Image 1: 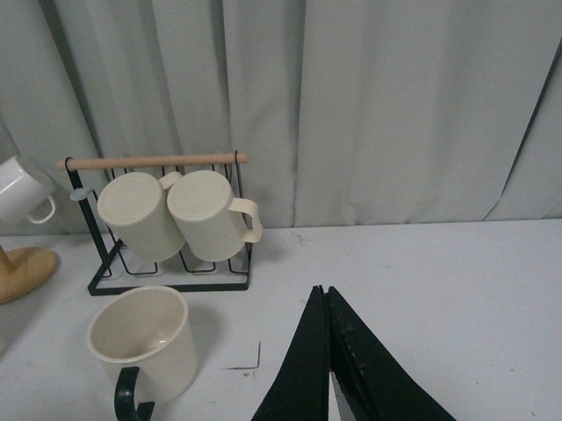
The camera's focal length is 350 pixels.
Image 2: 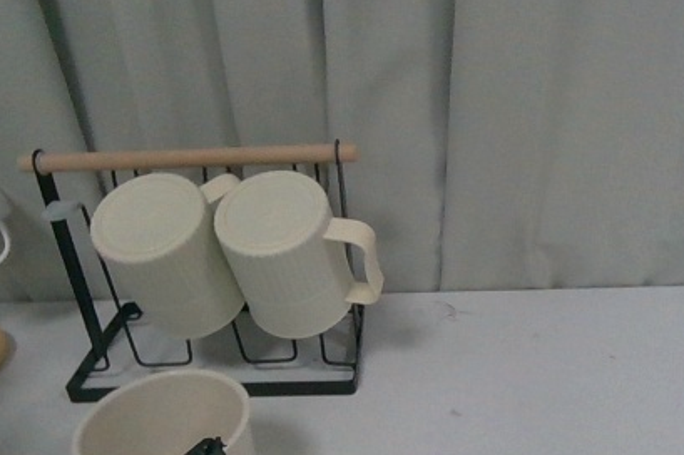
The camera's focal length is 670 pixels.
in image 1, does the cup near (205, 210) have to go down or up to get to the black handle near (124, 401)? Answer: down
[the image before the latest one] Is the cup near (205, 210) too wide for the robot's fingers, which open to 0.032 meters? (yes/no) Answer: yes
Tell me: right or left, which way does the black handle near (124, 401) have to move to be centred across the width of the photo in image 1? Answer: right
